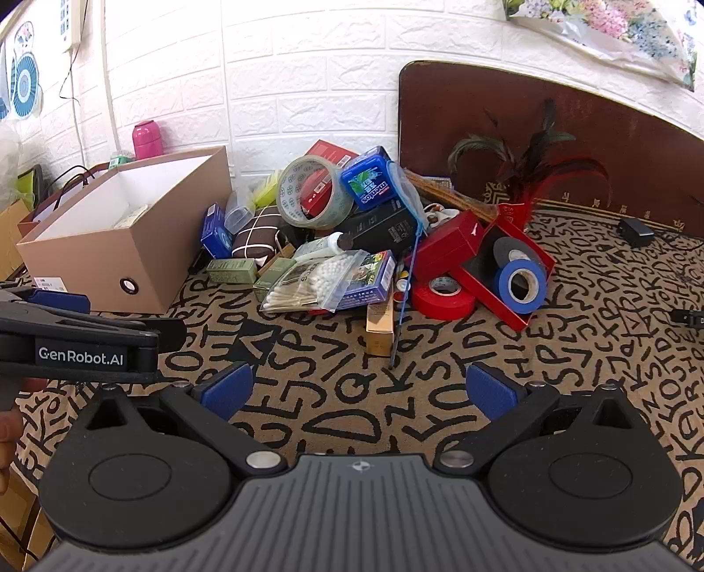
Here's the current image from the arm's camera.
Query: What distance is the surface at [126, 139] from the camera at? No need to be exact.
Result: 0.56 m
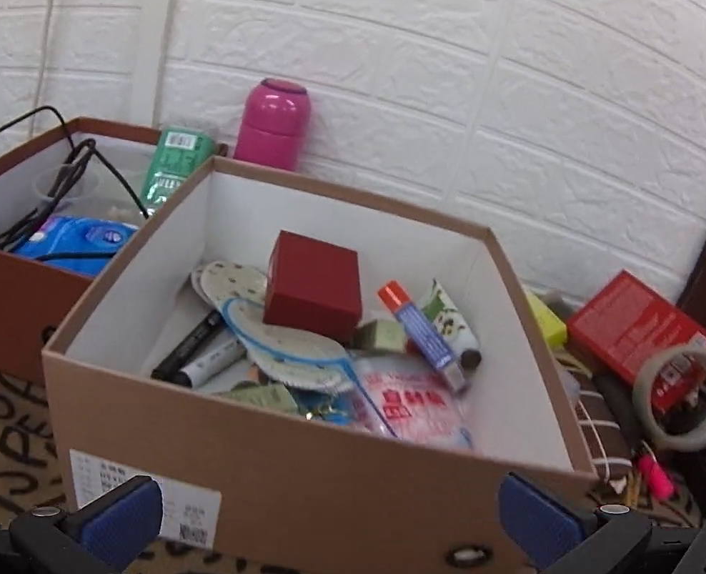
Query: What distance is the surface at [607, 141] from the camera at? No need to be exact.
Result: 0.51 m
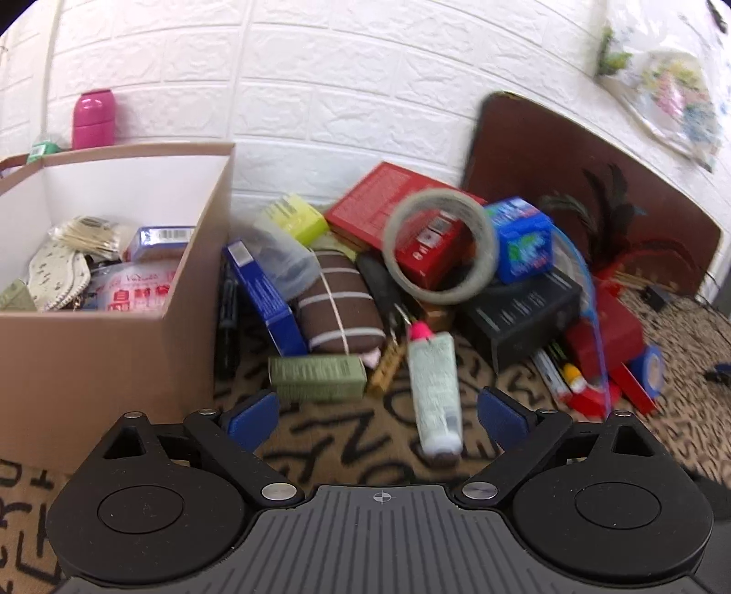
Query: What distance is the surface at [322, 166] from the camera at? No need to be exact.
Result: 0.41 m
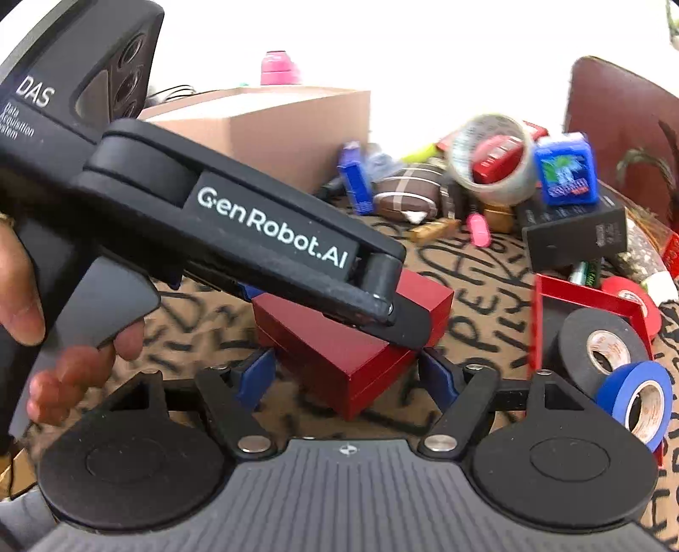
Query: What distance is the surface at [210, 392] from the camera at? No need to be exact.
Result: 0.08 m
